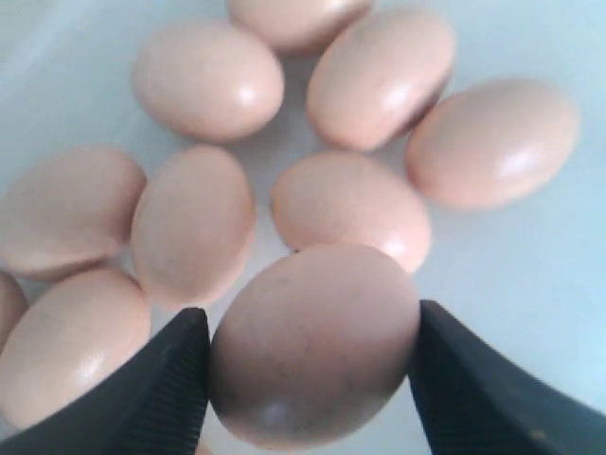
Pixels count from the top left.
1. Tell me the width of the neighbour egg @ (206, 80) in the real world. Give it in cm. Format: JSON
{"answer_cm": 5.2}
